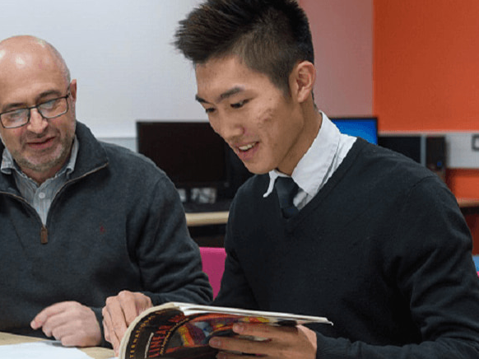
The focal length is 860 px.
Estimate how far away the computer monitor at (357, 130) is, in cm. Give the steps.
Opposite edges: (330, 119), (377, 119)
Actual span ≈ 28.6 cm
Span in pixels = 377 - 330 = 47 px
Distance = focal length * actual span / span in pixels = 860 * 28.6 / 47 = 523.3 cm
